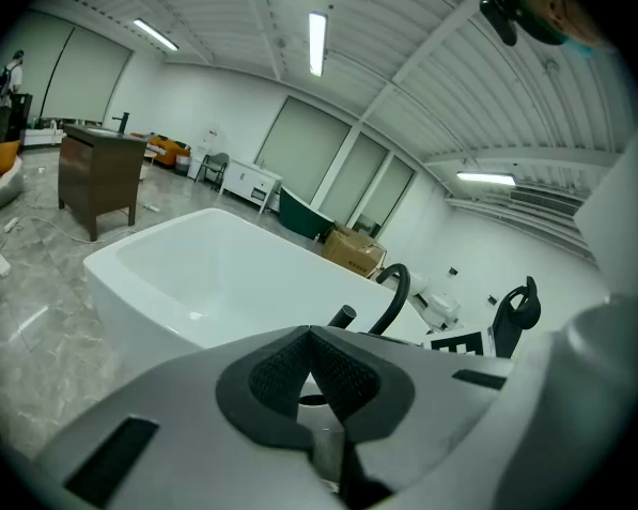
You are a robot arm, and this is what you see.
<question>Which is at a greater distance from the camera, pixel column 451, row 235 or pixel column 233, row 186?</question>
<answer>pixel column 451, row 235</answer>
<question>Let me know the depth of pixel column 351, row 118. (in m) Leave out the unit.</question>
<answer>2.90</answer>
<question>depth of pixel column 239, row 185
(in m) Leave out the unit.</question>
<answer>2.81</answer>
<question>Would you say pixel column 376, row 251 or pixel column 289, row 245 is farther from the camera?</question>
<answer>pixel column 376, row 251</answer>
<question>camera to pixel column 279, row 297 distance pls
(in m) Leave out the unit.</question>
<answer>0.95</answer>
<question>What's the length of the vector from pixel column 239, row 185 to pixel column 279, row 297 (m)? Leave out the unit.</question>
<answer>2.80</answer>
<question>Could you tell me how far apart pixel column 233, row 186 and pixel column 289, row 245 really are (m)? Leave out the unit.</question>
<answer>2.79</answer>
